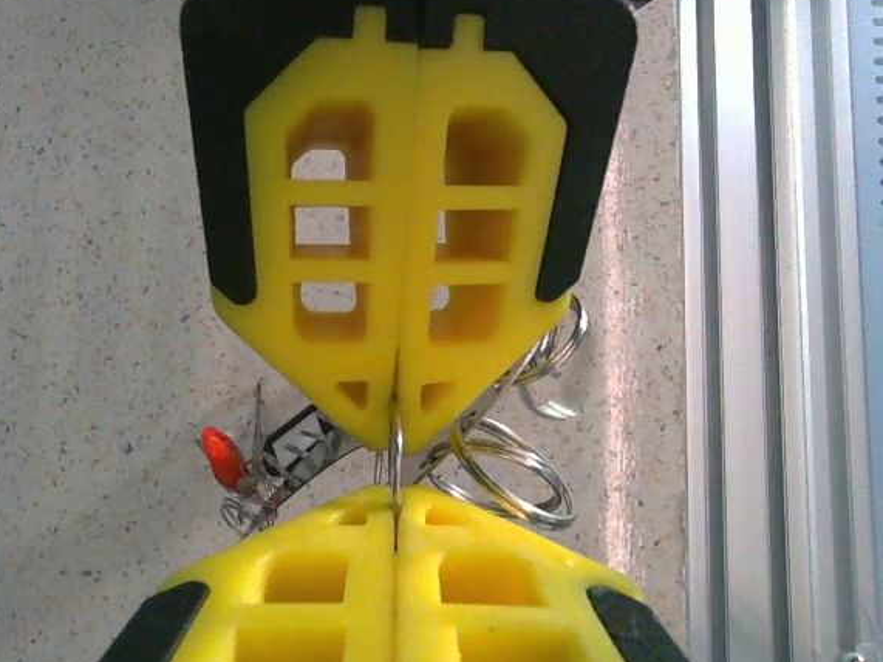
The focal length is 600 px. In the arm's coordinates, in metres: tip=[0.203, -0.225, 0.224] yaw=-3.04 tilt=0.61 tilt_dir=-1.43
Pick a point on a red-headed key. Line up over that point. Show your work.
Red-headed key: pixel (218, 457)
Where the gripper would land: (410, 425)
Offset right in the image ~ -0.094 m
Offset up in the image ~ -0.016 m
Image right, in the arm's axes = (cos(yaw), sin(yaw)) = (cos(-3.04), sin(-3.04)) = (-0.995, -0.101)
Image up, in the arm's axes = (-sin(yaw), cos(yaw)) = (0.101, -0.995)
Move = offset right * image right + offset up * image up = -0.094 * (-0.995, -0.101) + (-0.016) * (0.101, -0.995) = (0.092, 0.025) m
New position = tip + move = (0.203, -0.225) + (0.092, 0.025) = (0.295, -0.200) m
Distance to move = sqrt(0.092**2 + 0.025**2) = 0.095 m
Already lined up (within 0.02 m)? 0.095 >= 0.02, so no
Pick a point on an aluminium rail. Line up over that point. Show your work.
Aluminium rail: pixel (775, 314)
Where the gripper would land: (410, 425)
Offset right in the image ~ 0.186 m
Offset up in the image ~ 0.056 m
Image right, in the arm's axes = (cos(yaw), sin(yaw)) = (cos(-3.04), sin(-3.04)) = (-0.995, -0.101)
Image up, in the arm's axes = (-sin(yaw), cos(yaw)) = (0.101, -0.995)
Move = offset right * image right + offset up * image up = 0.186 * (-0.995, -0.101) + 0.056 * (0.101, -0.995) = (-0.179, -0.075) m
New position = tip + move = (0.203, -0.225) + (-0.179, -0.075) = (0.024, -0.300) m
Distance to move = sqrt((-0.179)**2 + (-0.075)**2) = 0.194 m
Already lined up (within 0.02 m)? 0.194 >= 0.02, so no
